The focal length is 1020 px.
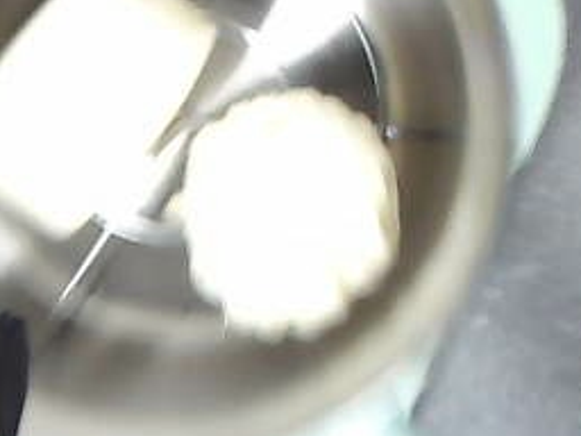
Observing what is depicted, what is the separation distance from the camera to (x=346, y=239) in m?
0.231

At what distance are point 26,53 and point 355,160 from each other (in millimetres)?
76

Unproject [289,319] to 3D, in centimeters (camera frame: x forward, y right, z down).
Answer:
(23.4, 0.0, 2.2)

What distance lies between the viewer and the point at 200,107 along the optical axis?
0.243 meters

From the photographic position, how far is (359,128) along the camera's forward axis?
23.6 cm

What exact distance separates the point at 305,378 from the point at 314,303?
18 mm

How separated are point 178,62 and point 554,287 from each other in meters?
0.180

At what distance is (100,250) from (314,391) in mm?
67

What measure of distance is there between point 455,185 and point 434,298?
24 mm

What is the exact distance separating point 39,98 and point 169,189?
4.4cm

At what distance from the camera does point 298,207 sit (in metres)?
0.233

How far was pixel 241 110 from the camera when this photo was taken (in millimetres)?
237

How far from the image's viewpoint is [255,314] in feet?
0.771

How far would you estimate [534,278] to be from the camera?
0.353m

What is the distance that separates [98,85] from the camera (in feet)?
0.716

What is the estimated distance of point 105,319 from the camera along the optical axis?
0.247 metres

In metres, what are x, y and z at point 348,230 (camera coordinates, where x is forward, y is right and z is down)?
(0.231, 0.013, 0.003)

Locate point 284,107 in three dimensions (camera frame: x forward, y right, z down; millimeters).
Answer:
(235, -1, -25)
